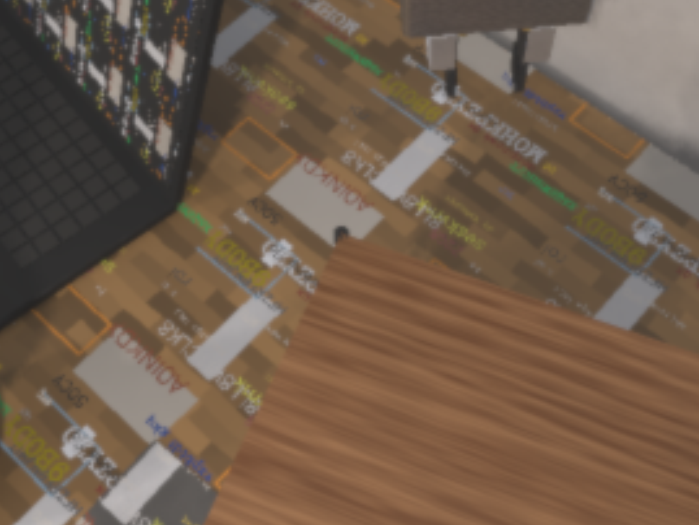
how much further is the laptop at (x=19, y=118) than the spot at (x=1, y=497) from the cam 14.2 cm.
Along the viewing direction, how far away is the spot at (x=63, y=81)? 74.4 cm.
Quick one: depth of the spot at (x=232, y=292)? 65.4 cm.
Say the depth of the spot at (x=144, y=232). 67.9 cm.
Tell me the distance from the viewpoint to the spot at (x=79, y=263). 65.8 cm.
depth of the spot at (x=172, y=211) 68.6 cm.
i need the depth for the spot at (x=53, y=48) 74.3 cm.
